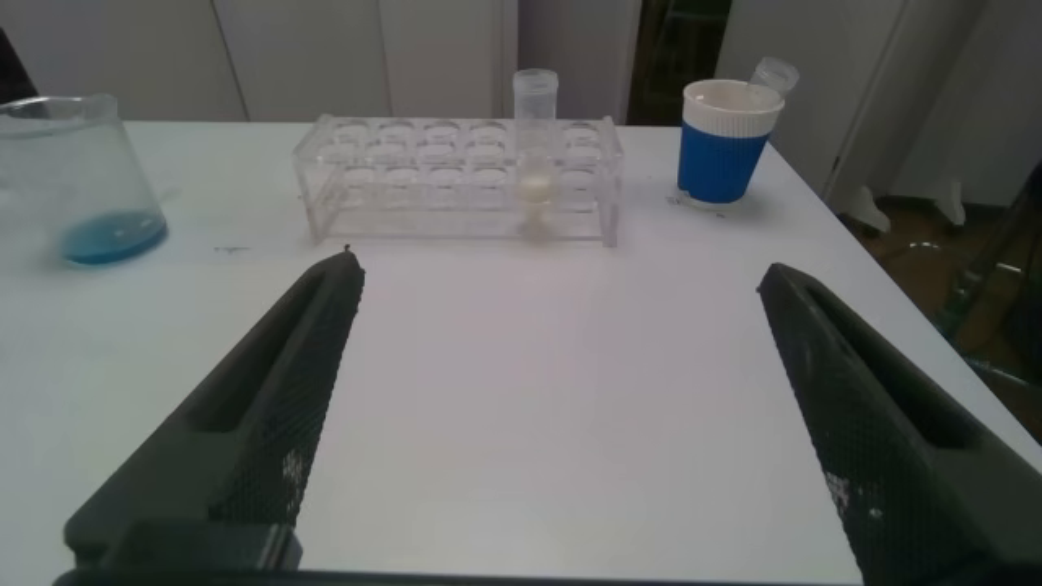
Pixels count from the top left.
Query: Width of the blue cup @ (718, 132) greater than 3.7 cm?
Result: Yep.
